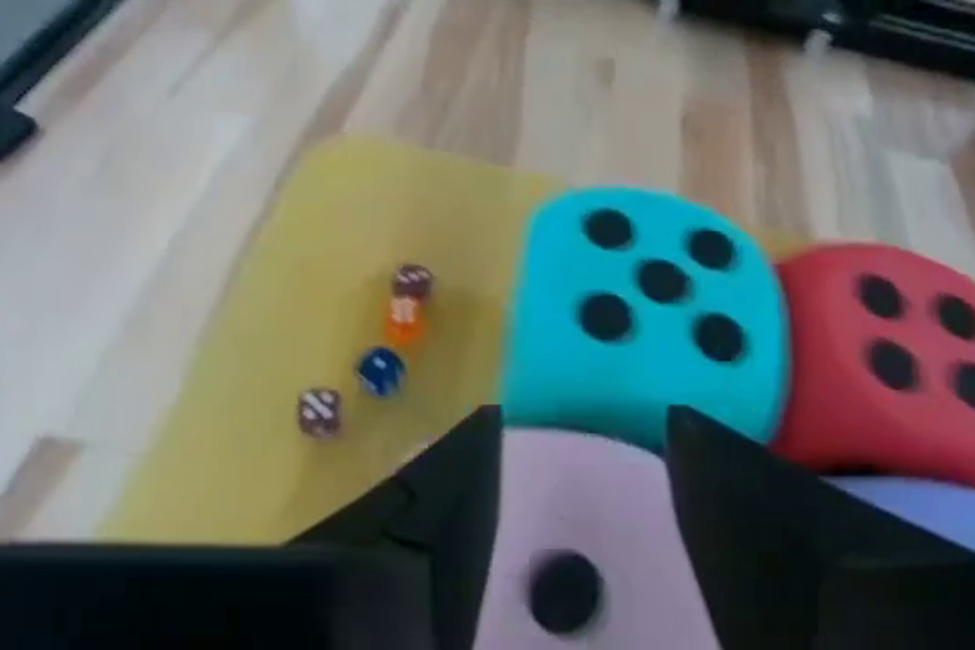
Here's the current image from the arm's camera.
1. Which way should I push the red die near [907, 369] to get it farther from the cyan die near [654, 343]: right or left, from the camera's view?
right
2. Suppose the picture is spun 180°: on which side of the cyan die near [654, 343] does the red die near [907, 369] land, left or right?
left
